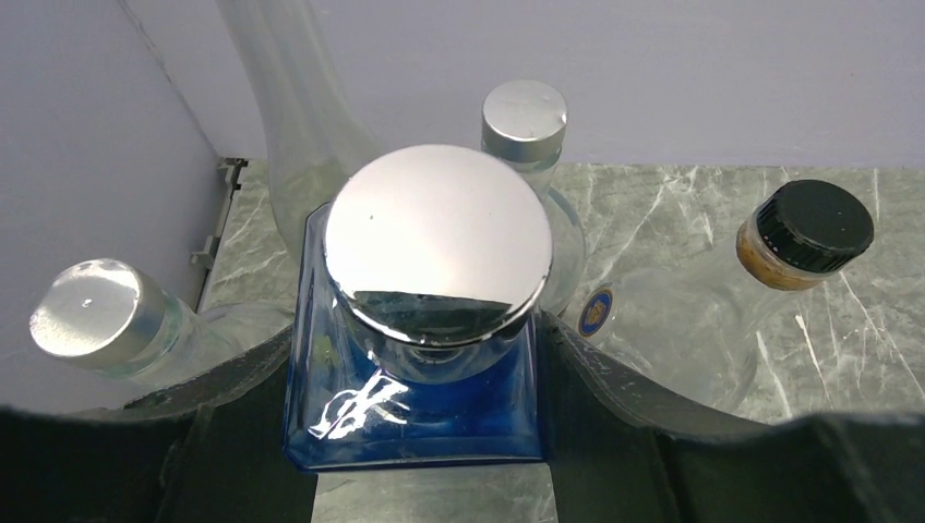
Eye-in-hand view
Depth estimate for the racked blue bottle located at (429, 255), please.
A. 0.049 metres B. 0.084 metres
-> B.
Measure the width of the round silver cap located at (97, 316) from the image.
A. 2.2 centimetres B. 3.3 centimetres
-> B.
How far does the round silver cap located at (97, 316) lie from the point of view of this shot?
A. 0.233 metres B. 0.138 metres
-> B.
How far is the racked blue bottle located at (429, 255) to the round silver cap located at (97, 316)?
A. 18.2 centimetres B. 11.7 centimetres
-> B.
